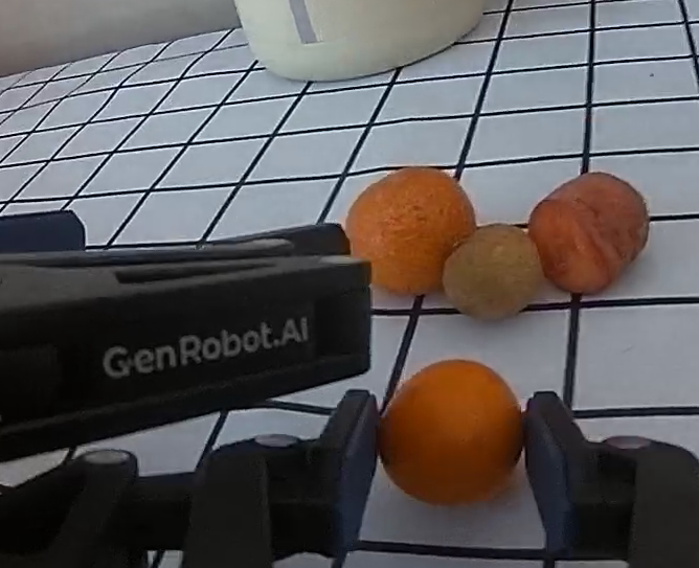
What's the camera depth reading for the brown kiwi-like fruit located at column 493, row 268, in inches? Reply in plain English.
Close to 8.0 in.
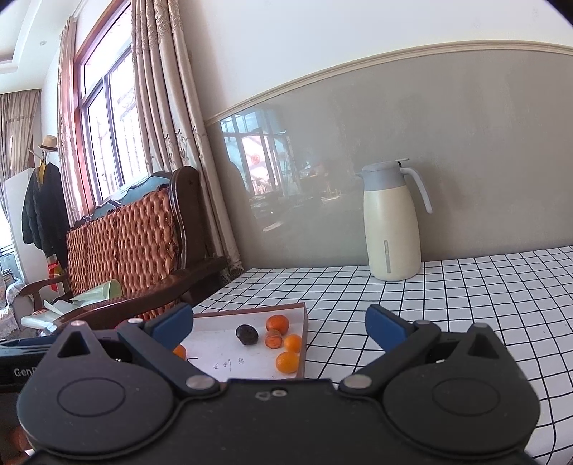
What's the camera depth reading for the checked tablecloth located at column 466, row 304, in inches? Reply in plain English.
Close to 15.7 in.
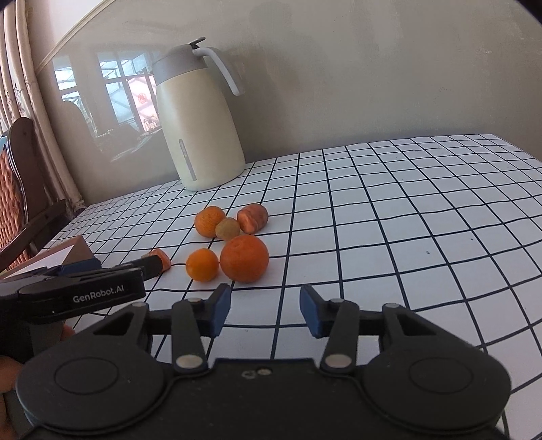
What's the camera depth reading for the spot at column 282, row 304, in inches? Reply in plain English.
Close to 7.3 in.
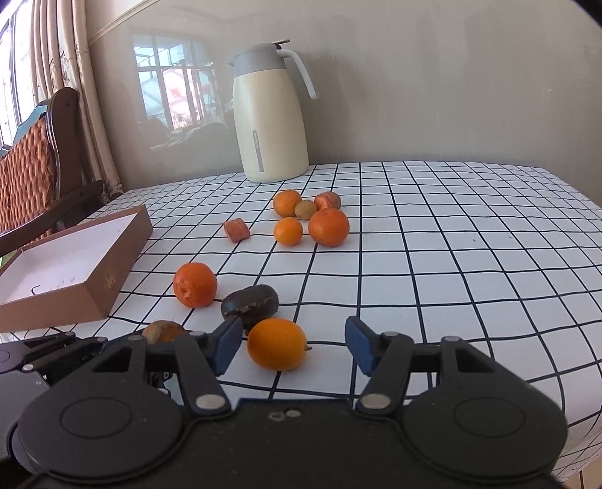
What's the camera depth reading for the small orange located at column 277, row 343, in inches? Reply in plain English.
Close to 6.1 in.
